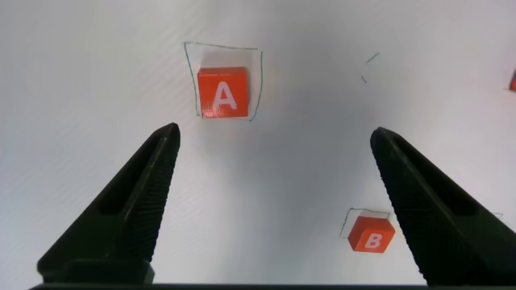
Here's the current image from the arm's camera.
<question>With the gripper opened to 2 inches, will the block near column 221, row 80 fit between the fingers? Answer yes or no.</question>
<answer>yes</answer>
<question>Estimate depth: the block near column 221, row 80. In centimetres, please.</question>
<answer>I'd estimate 15.9 centimetres.</answer>
